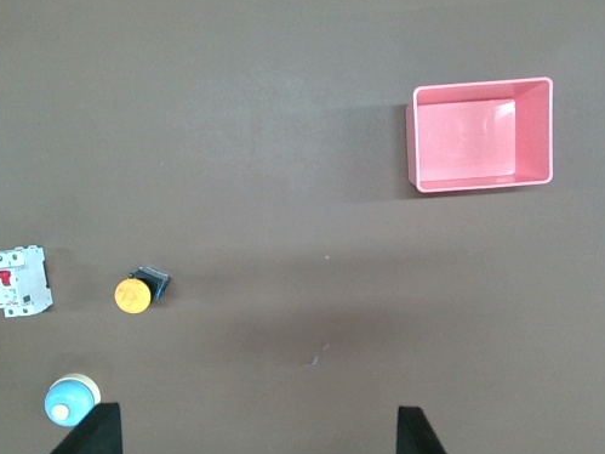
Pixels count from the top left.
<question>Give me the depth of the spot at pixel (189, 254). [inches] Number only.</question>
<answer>22.8</answer>
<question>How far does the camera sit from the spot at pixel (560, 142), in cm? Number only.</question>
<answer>56.7</answer>
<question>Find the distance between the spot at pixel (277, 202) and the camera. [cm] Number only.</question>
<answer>57.3</answer>
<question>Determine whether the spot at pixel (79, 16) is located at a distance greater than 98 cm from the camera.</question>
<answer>No</answer>
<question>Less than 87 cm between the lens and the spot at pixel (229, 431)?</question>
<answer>Yes</answer>
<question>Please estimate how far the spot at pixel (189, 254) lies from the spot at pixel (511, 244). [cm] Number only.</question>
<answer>39.7</answer>
